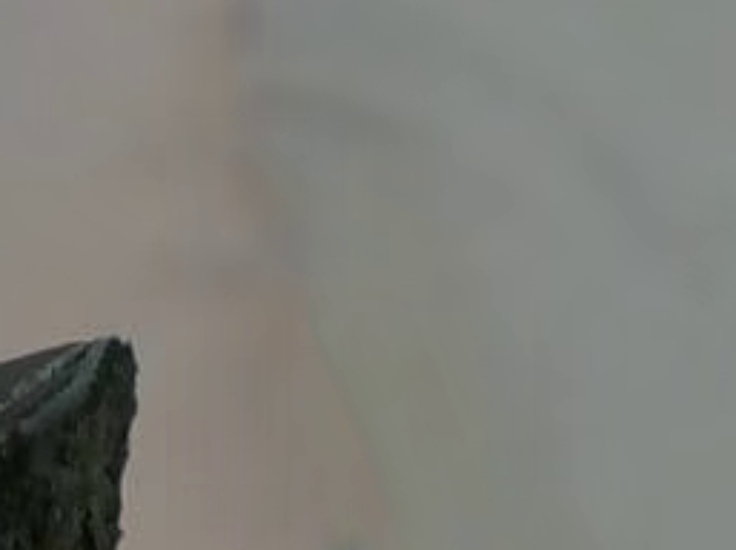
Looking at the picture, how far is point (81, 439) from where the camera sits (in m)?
0.09

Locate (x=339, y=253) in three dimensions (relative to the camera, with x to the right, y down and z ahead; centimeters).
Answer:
(-1.2, -0.8, 49.7)

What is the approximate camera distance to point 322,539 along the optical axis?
0.982ft

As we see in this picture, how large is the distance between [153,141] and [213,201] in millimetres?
27

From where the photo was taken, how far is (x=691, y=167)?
1.728 ft

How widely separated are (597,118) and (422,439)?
0.19 metres

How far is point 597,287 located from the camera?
48.5 centimetres

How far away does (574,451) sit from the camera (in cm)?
43.7

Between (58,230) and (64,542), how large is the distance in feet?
0.81

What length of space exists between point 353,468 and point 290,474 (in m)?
0.13

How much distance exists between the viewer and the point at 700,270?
1.606 feet

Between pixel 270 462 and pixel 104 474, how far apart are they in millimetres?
207

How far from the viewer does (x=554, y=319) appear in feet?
1.56

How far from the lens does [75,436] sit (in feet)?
0.30

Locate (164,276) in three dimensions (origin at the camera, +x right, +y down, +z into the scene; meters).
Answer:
(-0.058, 0.001, 0.333)

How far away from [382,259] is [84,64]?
16.5 centimetres

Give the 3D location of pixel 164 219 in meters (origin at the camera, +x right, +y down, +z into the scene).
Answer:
(-0.061, -0.016, 0.352)

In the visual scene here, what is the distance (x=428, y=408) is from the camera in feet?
1.47
